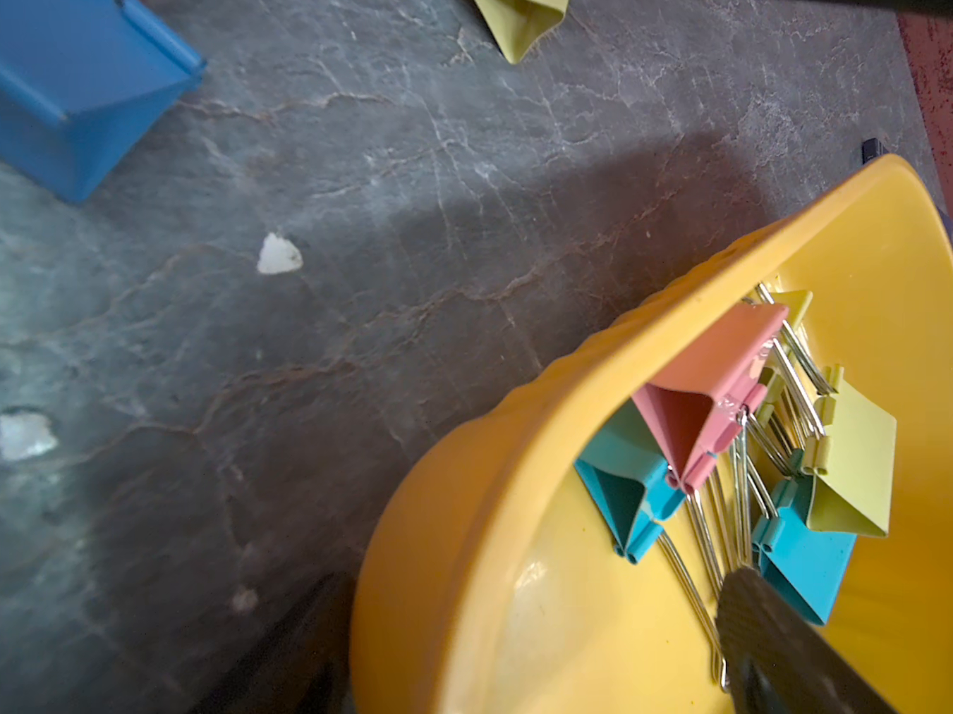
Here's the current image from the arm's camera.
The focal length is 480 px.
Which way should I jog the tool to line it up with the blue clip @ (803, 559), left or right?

Right.

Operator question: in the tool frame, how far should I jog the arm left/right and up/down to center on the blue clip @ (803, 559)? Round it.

Right by 0.09 meters, down by 0.06 meters.

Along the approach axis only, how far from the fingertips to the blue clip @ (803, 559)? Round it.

0.05 meters.

